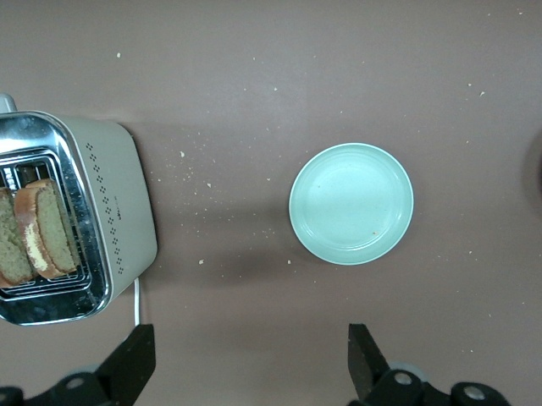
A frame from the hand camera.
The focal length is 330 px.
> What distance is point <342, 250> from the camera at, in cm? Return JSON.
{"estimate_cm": 55.2}
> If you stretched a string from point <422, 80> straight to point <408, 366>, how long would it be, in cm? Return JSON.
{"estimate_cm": 50.3}
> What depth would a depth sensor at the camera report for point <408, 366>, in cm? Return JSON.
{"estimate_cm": 60.3}
